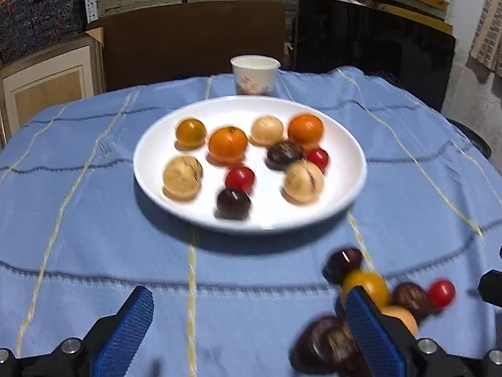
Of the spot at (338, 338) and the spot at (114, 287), the spot at (338, 338) is higher.
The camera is 0.198 m above the table.
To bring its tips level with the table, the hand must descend 0.077 m.
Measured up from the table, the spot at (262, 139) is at 0.017 m.
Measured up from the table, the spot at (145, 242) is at 0.000 m.
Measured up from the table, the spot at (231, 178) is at 0.029 m.
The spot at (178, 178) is 0.035 m above the table.
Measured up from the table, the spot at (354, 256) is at 0.026 m.
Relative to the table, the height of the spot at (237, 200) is 0.031 m.
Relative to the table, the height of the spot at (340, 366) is 0.017 m.
